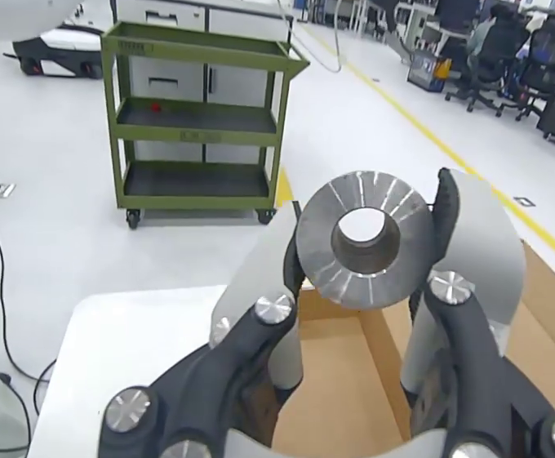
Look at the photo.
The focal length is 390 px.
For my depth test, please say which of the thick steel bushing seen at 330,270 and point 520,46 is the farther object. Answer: point 520,46
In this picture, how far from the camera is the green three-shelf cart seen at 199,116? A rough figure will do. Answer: approximately 1686 millimeters
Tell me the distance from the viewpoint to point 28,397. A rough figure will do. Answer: approximately 1179 millimeters
